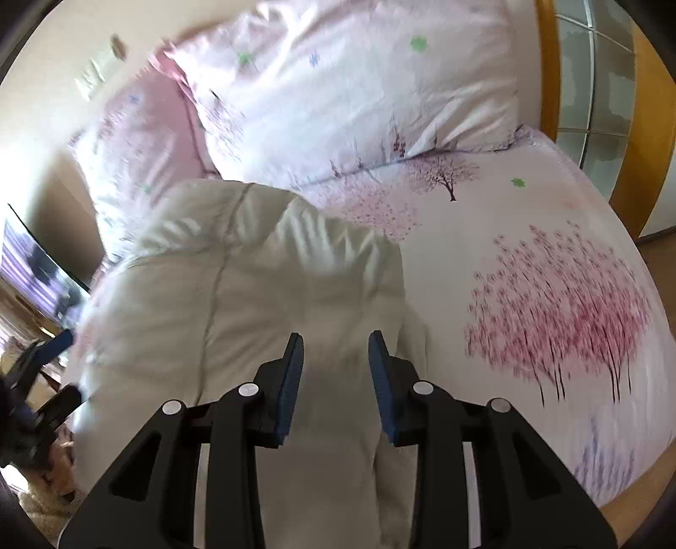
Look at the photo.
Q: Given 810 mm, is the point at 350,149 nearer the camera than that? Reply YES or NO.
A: YES
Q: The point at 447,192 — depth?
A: Looks like 310 mm.
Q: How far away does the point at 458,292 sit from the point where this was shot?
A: Roughly 228 mm from the viewpoint.
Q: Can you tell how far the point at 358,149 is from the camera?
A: Somewhere near 336 mm.
